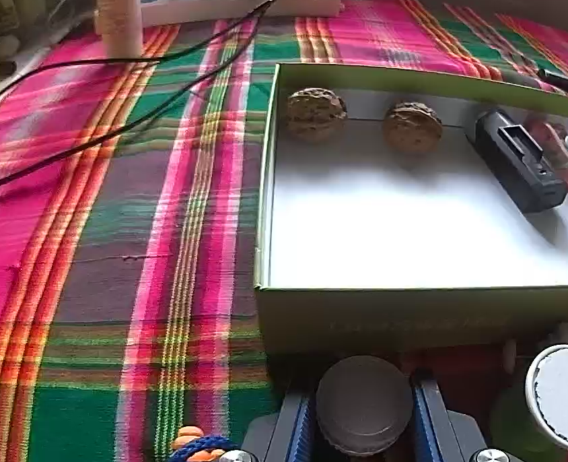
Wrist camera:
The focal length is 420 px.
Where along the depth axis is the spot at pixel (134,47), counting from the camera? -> Maybe 0.304 m.
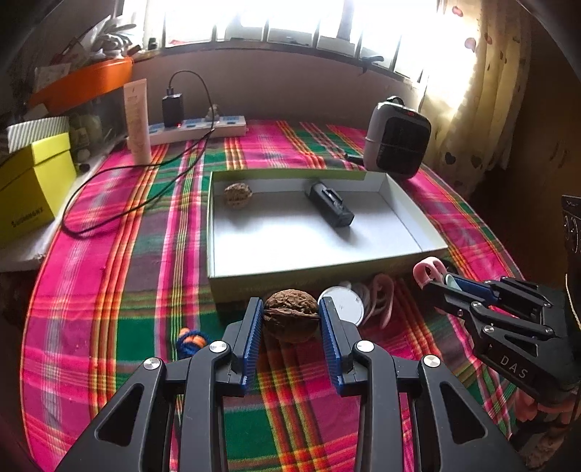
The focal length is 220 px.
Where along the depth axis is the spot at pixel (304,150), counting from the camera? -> Maybe 0.391 m.
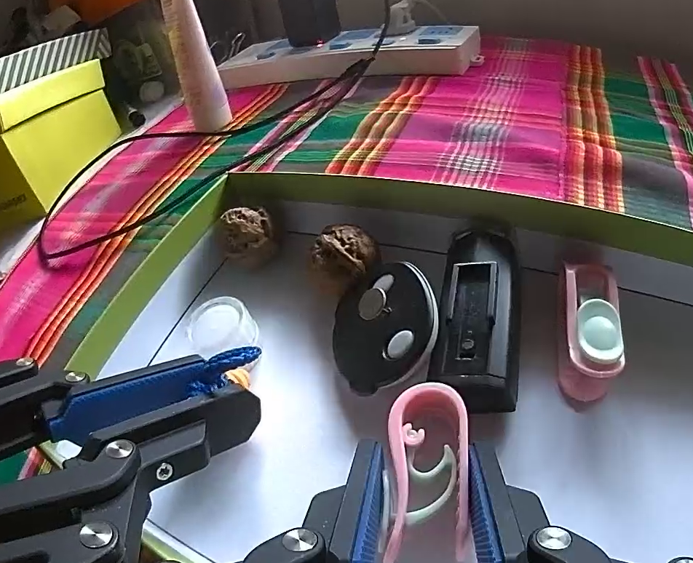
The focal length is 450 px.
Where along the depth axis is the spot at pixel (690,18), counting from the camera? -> Maybe 0.310 m.
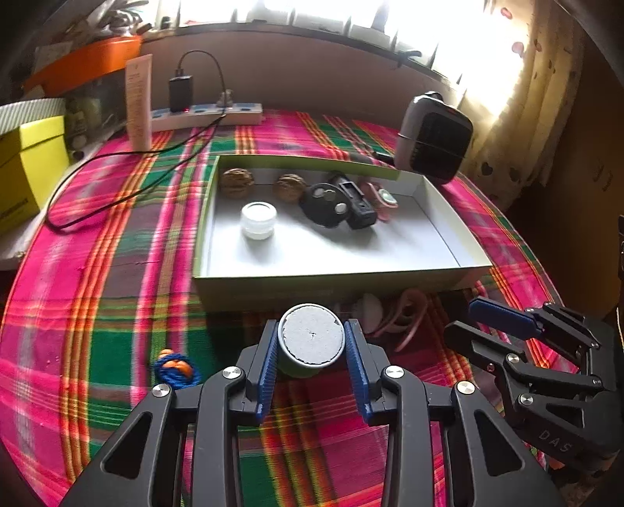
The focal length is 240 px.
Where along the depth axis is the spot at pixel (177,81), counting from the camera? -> Maybe 0.271 m.
